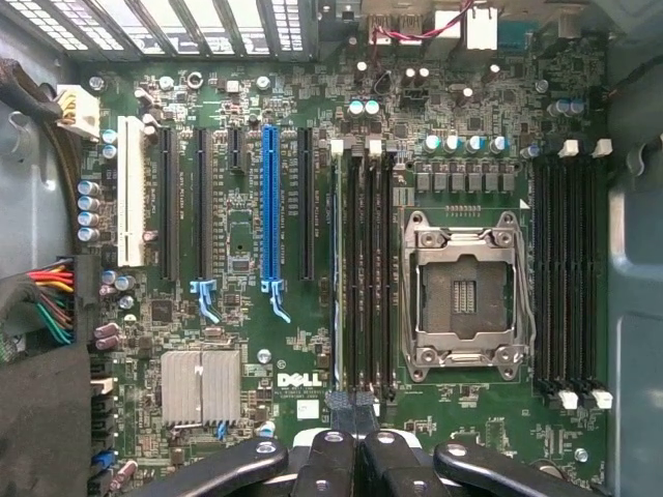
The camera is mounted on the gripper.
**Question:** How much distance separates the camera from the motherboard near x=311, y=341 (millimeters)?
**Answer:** ~250 mm.

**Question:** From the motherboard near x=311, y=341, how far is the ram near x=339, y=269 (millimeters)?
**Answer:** ~48 mm.

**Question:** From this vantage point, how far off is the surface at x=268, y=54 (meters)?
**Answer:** ~0.242 m.

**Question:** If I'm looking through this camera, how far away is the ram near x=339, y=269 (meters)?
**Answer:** ~0.243 m.

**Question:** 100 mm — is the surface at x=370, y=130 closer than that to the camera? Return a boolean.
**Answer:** False

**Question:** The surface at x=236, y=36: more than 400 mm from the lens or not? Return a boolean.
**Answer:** False

